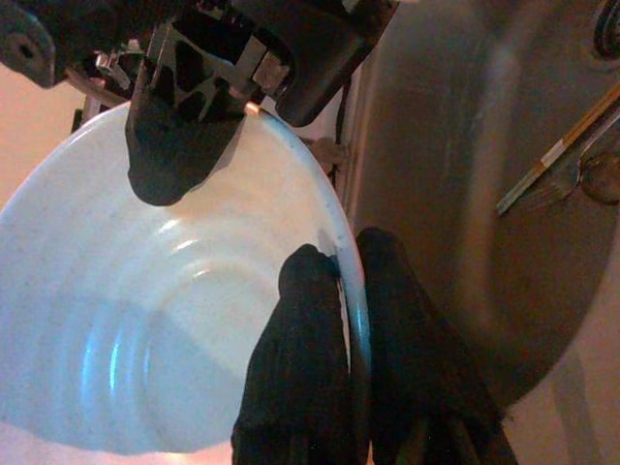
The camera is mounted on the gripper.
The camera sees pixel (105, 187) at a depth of 16.1 centimetres.
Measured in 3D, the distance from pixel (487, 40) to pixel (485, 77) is 4.4 centimetres.
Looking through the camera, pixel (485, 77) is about 50.3 centimetres away.
